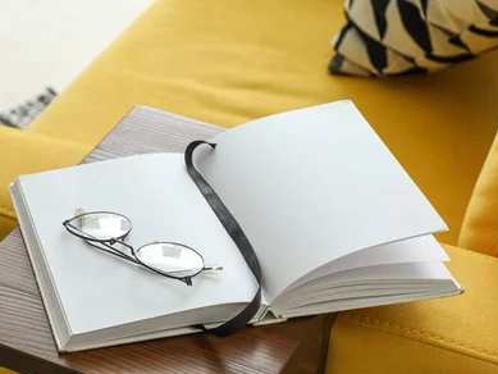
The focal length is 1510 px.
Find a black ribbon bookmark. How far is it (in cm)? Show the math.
Location: (236, 238)
Edge pixels: (200, 141), (246, 323)
Size in pixels = √((246 - 200)² + (323 - 141)²) = 188 px
True size ≈ 15.6 cm
Distance = focal length · true size / size in pixels = 1510 · 15.6 / 188 = 125.3 cm
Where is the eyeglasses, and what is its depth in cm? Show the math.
Location: (145, 255)
Edge pixels: (67, 219), (220, 269)
Size in pixels = √((220 - 67)² + (269 - 219)²) = 161 px
True size ≈ 13.2 cm
Distance = focal length · true size / size in pixels = 1510 · 13.2 / 161 = 123.8 cm
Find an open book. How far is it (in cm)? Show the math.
Location: (275, 201)
Edge pixels: (30, 255), (433, 209)
Size in pixels = √((433 - 30)² + (255 - 209)²) = 406 px
True size ≈ 33.4 cm
Distance = focal length · true size / size in pixels = 1510 · 33.4 / 406 = 124.2 cm
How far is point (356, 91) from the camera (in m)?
1.825
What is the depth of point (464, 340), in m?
1.234
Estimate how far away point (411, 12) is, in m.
1.760
